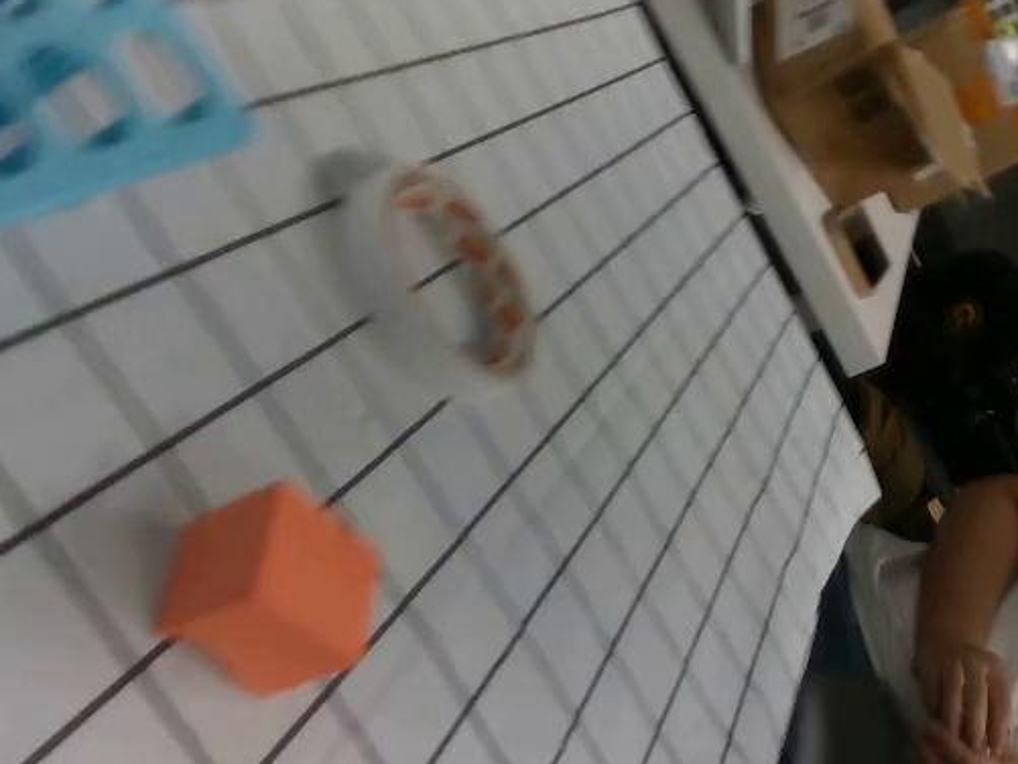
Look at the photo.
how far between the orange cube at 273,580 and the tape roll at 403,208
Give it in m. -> It's about 0.228 m.
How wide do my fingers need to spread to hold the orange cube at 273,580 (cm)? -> Looks like 5.6 cm.
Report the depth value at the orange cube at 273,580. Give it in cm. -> The orange cube at 273,580 sits about 28.9 cm away.
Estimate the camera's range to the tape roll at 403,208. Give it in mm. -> I'd say 480 mm.
